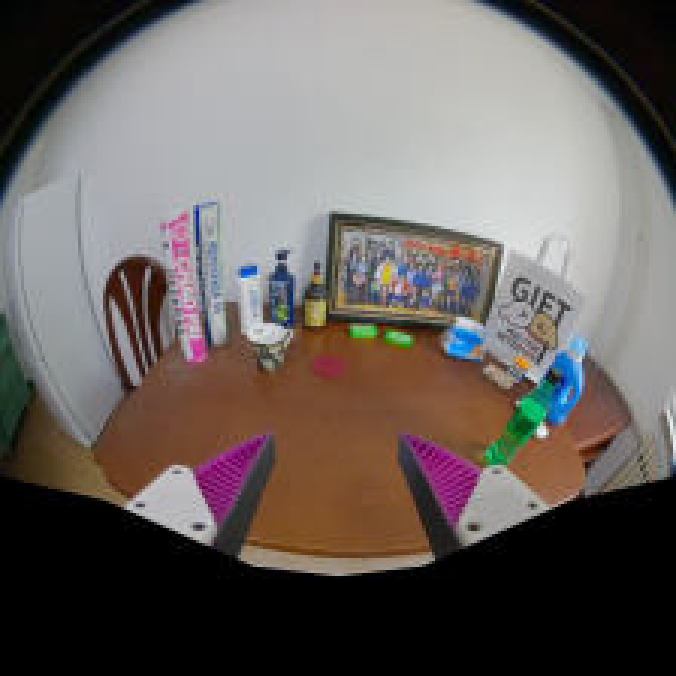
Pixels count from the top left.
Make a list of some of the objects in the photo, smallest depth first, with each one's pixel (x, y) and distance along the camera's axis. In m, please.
green plastic bottle: [535, 405]; 0.351 m
white gift bag: [535, 309]; 0.637 m
patterned mug: [270, 342]; 0.667 m
red round coaster: [327, 366]; 0.688 m
white shampoo bottle: [248, 282]; 0.696 m
dark blue pump bottle: [282, 285]; 0.739 m
brown glass bottle: [315, 294]; 0.774 m
green small box: [399, 339]; 0.795 m
green small box: [357, 330]; 0.817 m
framed group photo: [375, 270]; 0.834 m

